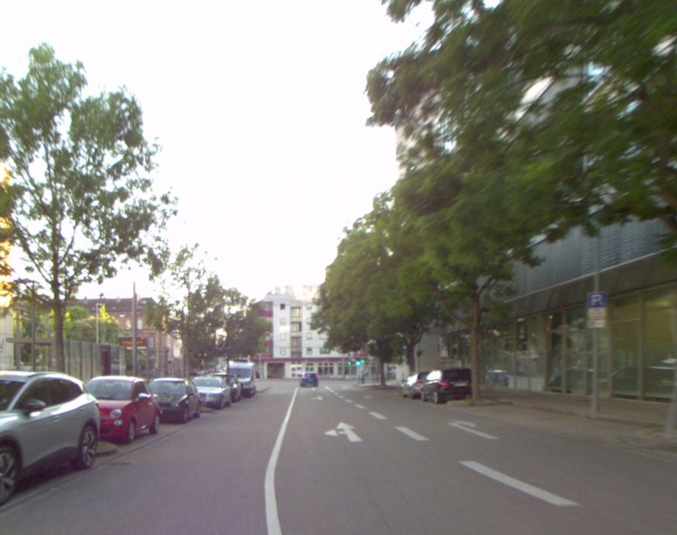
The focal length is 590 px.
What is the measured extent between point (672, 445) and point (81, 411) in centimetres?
973

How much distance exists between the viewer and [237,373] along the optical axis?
1569 inches

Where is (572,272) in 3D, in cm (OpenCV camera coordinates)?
(875, 46, 2578)

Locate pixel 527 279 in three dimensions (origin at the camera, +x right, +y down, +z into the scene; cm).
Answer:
(830, 80, 3002)

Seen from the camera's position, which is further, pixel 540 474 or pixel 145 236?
pixel 145 236

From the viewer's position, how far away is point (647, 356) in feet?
66.6

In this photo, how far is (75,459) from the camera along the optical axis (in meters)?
8.20

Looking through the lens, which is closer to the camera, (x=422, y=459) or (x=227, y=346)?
(x=422, y=459)

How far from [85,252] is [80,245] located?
48.6 inches

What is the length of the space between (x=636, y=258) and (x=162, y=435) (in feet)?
51.7

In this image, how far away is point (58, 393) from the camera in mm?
8118

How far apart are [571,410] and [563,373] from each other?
6.46 m

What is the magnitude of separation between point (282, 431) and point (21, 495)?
8964 millimetres

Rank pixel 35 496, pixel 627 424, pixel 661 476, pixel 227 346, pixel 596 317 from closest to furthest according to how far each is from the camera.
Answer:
pixel 35 496 < pixel 661 476 < pixel 627 424 < pixel 596 317 < pixel 227 346

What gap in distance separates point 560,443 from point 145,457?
27.7ft

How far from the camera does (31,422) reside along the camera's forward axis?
698 cm

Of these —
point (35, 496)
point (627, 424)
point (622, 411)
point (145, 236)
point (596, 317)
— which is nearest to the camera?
point (35, 496)

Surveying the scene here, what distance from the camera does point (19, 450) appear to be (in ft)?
21.3

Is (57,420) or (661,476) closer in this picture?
(57,420)

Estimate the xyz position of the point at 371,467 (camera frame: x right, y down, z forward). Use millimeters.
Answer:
(485, 3323, 9619)

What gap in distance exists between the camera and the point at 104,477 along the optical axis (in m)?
8.74

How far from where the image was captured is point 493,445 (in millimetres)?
12331

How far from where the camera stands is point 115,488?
781cm
